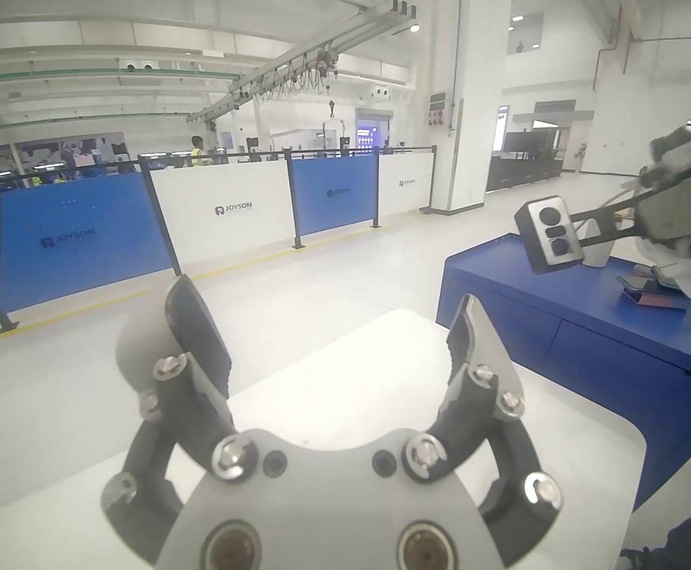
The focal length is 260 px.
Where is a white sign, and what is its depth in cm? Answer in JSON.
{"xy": [219, 210], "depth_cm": 278.7}
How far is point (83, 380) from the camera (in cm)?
153.4
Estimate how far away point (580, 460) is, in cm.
38.6
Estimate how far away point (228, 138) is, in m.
5.127
